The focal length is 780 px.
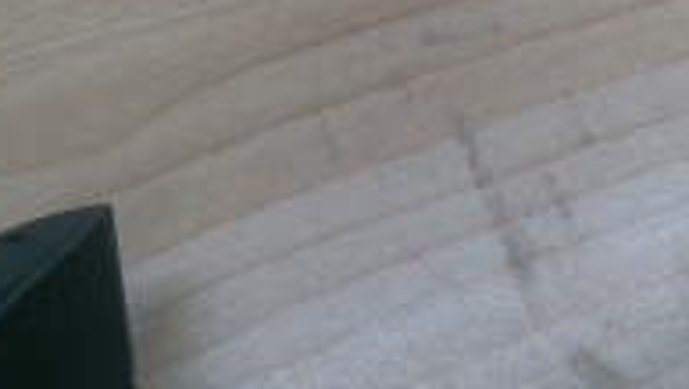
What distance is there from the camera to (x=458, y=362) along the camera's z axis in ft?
0.329

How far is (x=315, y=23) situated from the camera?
0.409 feet

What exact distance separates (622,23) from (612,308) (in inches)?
1.85

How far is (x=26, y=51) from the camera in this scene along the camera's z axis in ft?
0.419

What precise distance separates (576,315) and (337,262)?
1.31 inches

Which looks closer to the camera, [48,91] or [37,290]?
[37,290]

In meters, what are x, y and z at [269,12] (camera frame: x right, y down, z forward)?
(-0.012, -0.029, 0.126)

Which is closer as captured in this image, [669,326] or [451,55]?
[669,326]

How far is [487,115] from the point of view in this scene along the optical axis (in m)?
0.115

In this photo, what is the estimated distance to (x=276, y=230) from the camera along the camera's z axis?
0.363 ft

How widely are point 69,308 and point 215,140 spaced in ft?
0.147

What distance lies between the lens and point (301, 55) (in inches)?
4.81

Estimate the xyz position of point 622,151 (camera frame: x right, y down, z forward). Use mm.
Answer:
(41, -6, 110)

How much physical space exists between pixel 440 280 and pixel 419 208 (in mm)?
11

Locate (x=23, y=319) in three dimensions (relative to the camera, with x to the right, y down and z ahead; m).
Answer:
(-0.028, 0.011, 0.071)

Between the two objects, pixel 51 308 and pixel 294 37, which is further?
pixel 294 37

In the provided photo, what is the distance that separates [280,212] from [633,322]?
5.1 cm

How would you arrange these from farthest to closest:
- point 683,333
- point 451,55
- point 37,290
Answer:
1. point 451,55
2. point 683,333
3. point 37,290

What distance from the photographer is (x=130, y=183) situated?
0.116 meters

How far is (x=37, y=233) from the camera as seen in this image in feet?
0.268

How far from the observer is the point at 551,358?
9.9cm

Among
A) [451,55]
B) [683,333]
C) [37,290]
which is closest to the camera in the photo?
[37,290]

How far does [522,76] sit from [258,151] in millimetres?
41
